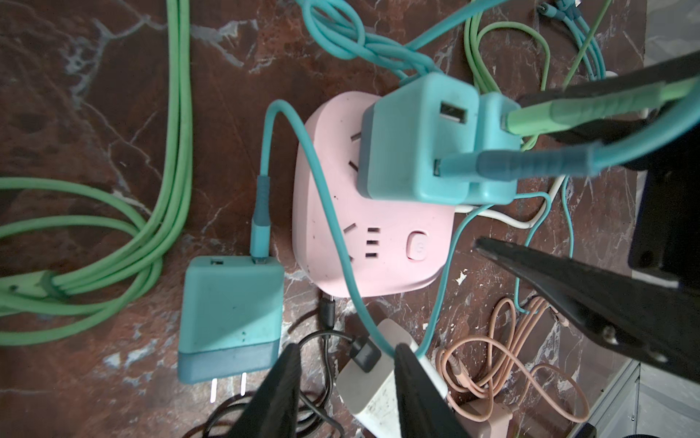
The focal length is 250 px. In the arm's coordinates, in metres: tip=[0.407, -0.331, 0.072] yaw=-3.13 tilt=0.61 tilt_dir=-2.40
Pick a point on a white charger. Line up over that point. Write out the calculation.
White charger: at (374, 394)
Going straight down, the gripper lands at: (299, 302)
Offset right in the image ≈ 0.034 m
Offset up in the image ≈ -0.046 m
Image right, in the arm's axes = (cos(yaw), sin(yaw)) = (cos(-3.13), sin(-3.13)) = (-1.000, -0.012)
Image up, in the arm's axes = (-sin(yaw), cos(yaw)) = (0.012, -1.000)
Move = offset right × image right + offset up × image up = 0.034 × (-1.000, -0.012) + (-0.046) × (0.012, -1.000) = (-0.035, 0.046) m
Goal = tip + move = (0.407, -0.331) + (-0.035, 0.046) = (0.372, -0.285) m
Distance to move = √((-0.035)² + 0.046²) = 0.058 m
Lined up before moving (within 0.02 m)? 0.058 ≥ 0.02, so no
